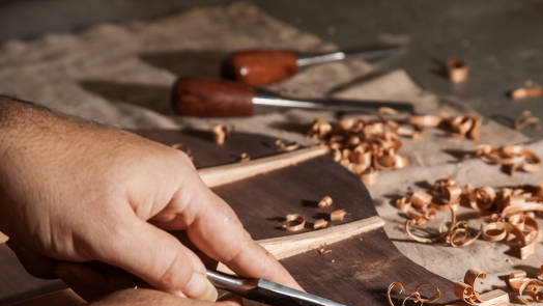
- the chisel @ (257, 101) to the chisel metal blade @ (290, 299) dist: 35.4 centimetres
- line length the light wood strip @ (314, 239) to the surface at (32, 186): 19.9 centimetres
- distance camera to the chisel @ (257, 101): 89.4 centimetres
